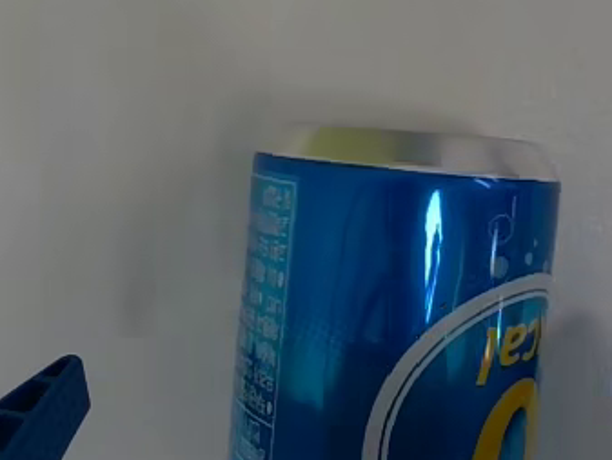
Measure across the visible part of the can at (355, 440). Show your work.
Real size ~ 4.8 cm
Edge pixels: (232, 430), (530, 456)
Size in the image = sqrt((530 - 232)**2 + (456 - 430)**2) = 299 px
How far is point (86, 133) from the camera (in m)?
0.149
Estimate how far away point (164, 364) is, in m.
0.149
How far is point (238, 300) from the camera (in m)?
0.149
